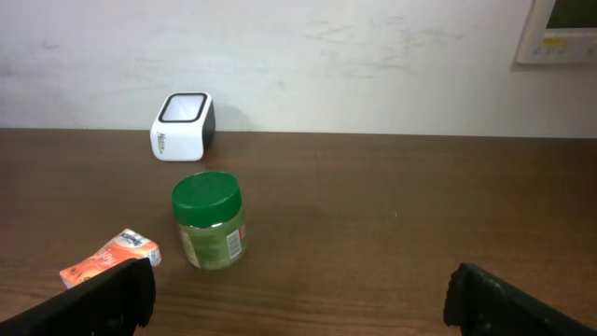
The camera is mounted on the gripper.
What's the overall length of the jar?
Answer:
Roughly 0.099 m at its longest.
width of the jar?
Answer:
Close to 0.063 m.
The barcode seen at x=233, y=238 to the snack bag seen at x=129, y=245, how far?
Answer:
Looks like 0.108 m.
